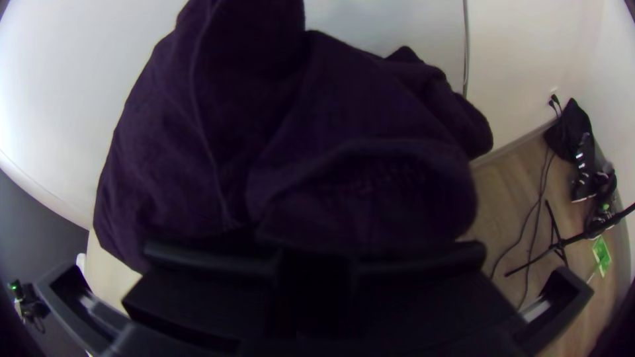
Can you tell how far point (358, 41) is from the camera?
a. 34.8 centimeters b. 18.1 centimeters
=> a. 34.8 centimeters
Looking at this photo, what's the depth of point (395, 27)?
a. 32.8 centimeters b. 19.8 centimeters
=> a. 32.8 centimeters
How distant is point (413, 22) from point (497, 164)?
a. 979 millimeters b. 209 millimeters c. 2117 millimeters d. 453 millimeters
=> a. 979 millimeters
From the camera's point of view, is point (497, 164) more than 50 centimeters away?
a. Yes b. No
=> a. Yes
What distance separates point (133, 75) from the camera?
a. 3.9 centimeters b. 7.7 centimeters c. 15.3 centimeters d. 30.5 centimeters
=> d. 30.5 centimeters
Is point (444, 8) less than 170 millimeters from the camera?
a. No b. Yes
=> a. No
